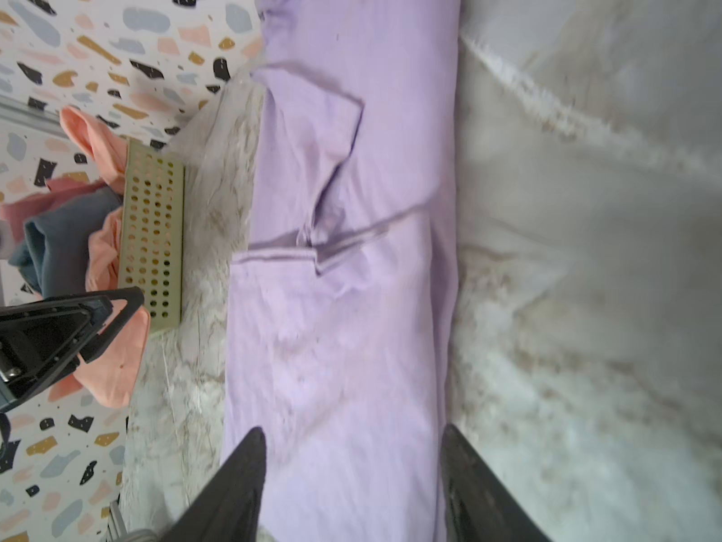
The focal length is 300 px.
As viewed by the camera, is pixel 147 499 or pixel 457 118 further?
pixel 147 499

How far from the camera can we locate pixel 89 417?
0.624 metres

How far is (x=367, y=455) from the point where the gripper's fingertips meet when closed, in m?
0.080

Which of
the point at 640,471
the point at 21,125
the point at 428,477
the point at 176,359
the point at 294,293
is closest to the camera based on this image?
the point at 640,471

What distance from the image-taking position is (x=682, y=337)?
108 millimetres

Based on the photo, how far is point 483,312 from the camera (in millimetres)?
154

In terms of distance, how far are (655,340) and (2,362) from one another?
36.8 cm

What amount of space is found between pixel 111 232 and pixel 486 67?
1.552 feet

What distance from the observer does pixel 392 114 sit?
0.596 feet

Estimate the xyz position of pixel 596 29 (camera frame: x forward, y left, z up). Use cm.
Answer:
(13.4, -10.2, 9.8)

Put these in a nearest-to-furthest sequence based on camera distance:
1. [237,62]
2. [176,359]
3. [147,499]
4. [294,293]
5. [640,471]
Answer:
[640,471] < [294,293] < [237,62] < [176,359] < [147,499]

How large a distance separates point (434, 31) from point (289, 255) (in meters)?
0.160

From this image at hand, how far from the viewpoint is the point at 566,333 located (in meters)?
0.131

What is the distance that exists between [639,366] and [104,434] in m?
0.890

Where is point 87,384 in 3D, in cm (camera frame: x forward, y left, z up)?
(36.3, 33.5, -13.0)

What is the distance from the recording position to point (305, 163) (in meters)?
0.238

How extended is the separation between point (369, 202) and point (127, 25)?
426 millimetres

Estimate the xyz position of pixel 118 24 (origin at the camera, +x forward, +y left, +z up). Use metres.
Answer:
(0.369, 0.304, 0.290)

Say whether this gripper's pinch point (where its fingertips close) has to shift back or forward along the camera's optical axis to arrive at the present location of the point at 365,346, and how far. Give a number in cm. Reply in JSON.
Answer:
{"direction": "forward", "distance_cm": 7.9}

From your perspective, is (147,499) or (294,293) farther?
(147,499)

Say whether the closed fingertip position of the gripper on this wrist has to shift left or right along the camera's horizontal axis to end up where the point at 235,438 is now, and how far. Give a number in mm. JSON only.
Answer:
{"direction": "left", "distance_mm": 110}

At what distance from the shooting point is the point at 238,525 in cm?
7.6

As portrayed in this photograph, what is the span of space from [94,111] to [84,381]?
473 millimetres

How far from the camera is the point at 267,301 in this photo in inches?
9.95

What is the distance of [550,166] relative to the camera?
14.1cm

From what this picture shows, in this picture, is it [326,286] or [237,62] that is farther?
[237,62]

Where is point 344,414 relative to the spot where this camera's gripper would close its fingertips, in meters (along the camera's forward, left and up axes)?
(0.075, 0.005, -0.025)
